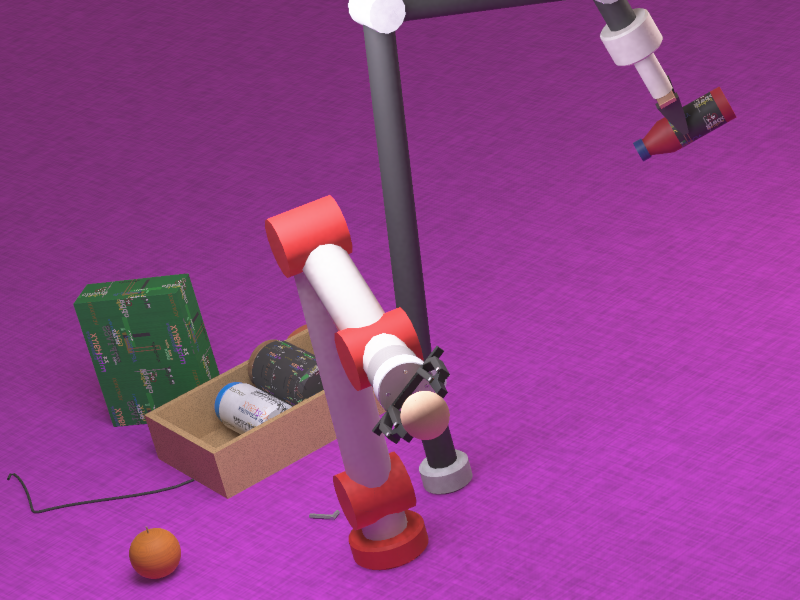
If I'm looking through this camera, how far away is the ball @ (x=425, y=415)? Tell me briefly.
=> The depth is 11.4 feet.
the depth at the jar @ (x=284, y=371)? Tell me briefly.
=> The camera is 14.2 feet from the jar @ (x=284, y=371).
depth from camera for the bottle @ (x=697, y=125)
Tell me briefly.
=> 13.5 feet.
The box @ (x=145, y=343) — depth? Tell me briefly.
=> 14.5 feet, roughly.
